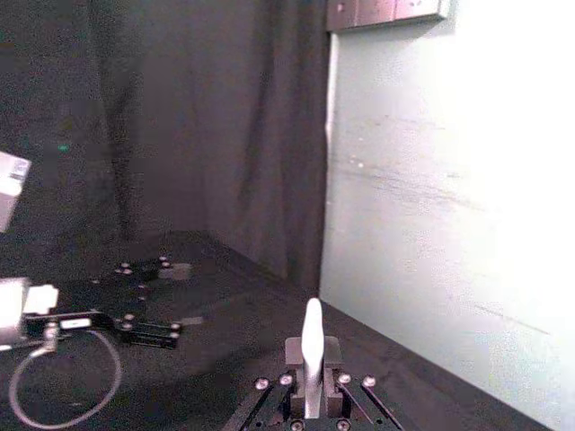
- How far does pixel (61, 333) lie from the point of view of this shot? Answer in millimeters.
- 314 millimeters
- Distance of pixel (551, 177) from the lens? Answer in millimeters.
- 571 millimeters
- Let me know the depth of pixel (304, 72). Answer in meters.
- 0.818 meters
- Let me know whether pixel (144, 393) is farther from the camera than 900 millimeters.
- No
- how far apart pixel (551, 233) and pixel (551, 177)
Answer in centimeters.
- 9.4 centimeters
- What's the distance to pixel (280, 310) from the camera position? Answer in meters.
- 0.549 meters
